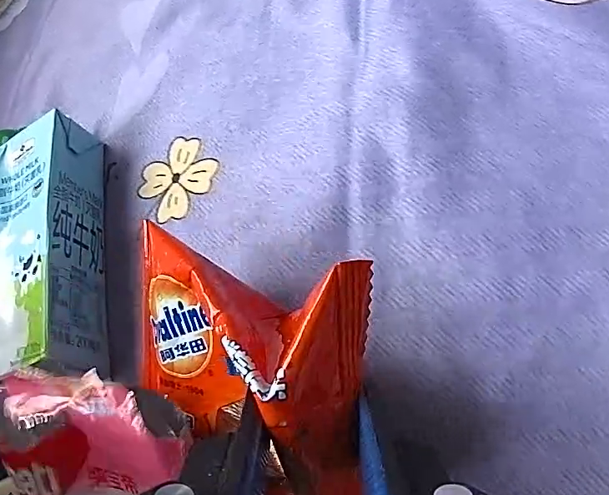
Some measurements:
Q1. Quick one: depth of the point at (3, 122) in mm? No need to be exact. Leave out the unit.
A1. 301

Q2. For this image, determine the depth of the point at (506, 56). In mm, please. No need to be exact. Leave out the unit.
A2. 171

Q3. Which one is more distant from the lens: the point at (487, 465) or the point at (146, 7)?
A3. point at (146, 7)

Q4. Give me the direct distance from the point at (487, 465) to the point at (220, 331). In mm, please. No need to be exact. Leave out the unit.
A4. 86

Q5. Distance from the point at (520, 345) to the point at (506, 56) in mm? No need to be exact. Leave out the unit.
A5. 106

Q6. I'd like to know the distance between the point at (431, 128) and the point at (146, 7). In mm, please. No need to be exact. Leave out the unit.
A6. 203

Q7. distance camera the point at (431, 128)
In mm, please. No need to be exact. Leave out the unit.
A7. 174

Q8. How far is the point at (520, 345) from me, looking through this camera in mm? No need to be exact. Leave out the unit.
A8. 141

